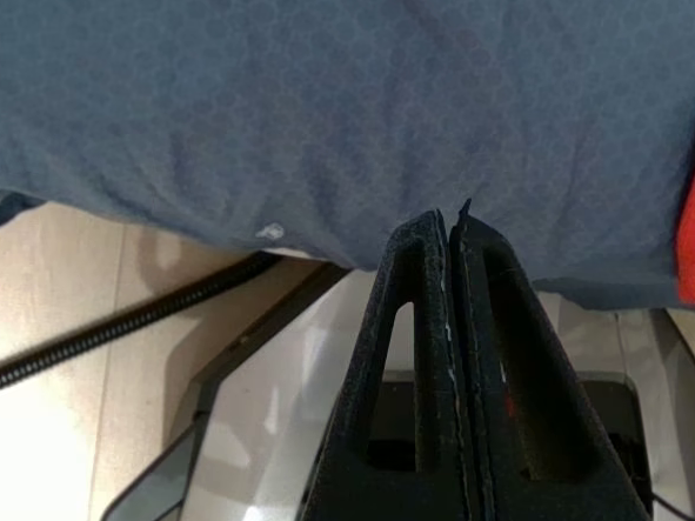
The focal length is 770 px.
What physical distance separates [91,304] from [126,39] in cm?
55.3

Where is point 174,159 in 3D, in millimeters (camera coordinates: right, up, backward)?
(-60, 35, -269)

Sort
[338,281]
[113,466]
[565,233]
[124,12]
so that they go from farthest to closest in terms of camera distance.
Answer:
1. [113,466]
2. [338,281]
3. [565,233]
4. [124,12]

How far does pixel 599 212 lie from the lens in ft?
0.957

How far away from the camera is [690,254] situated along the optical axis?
29.7 cm

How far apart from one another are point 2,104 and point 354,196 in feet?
0.415

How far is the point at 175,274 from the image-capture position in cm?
75.9

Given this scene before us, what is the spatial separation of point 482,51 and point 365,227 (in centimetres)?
10.8

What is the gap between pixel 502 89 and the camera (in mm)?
254

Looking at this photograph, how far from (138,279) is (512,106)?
56.1 cm

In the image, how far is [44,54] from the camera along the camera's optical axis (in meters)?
0.233

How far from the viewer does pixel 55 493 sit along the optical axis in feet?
2.511

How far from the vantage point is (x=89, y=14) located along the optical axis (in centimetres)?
22.7

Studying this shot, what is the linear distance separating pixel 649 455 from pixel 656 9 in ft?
1.595

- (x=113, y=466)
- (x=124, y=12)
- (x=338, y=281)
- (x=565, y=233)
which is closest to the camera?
(x=124, y=12)

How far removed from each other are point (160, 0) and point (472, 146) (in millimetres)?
111

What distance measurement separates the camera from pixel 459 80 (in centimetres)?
24.9

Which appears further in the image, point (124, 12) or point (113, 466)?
point (113, 466)

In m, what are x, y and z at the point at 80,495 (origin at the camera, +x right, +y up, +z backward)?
(-0.266, -0.234, -0.772)

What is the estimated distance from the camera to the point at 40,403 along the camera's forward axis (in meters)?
0.747

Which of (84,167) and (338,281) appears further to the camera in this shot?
(338,281)

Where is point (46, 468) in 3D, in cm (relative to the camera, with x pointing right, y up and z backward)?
(-29.5, -20.4, -75.9)

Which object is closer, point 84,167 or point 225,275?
point 84,167
